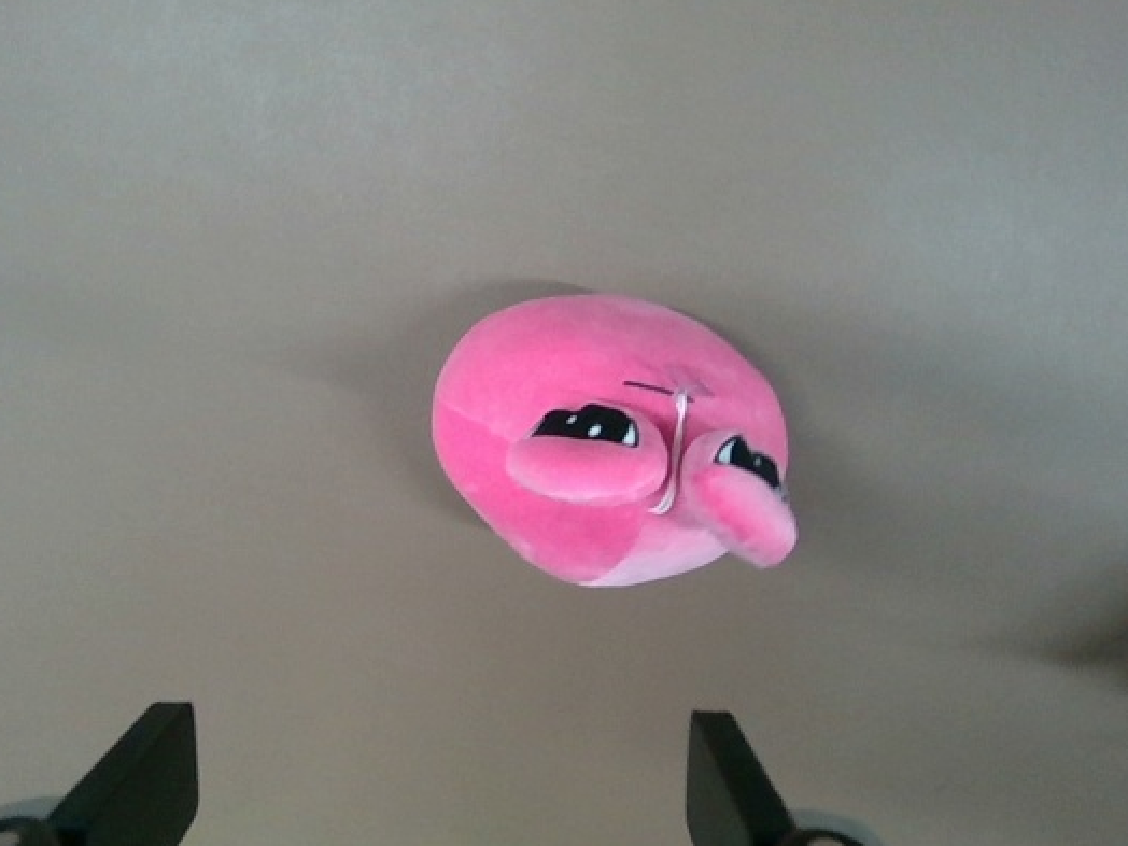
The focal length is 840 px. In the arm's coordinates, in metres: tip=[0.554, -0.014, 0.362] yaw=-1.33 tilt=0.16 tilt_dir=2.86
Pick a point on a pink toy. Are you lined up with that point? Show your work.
Pink toy: pixel (605, 431)
Spot straight below the gripper: (524, 420)
Offset right in the picture ≈ 0.040 m
Offset up in the picture ≈ 0.028 m
Picture right, in the arm's axes = (cos(yaw), sin(yaw)) = (cos(-1.33), sin(-1.33)) = (0.238, -0.971)
Picture up, in the arm's axes = (-sin(yaw), cos(yaw)) = (0.971, 0.238)
Move = offset right · picture right + offset up · picture up = 0.040 · (0.238, -0.971) + 0.028 · (0.971, 0.238) = (0.037, -0.032) m
Target = tip + move = (0.554, -0.014) + (0.037, -0.032) = (0.591, -0.046) m
Distance to move = √(0.037² + (-0.032)²) = 0.049 m
Lined up (within 0.02 m)? 0.049 ≥ 0.02, so no
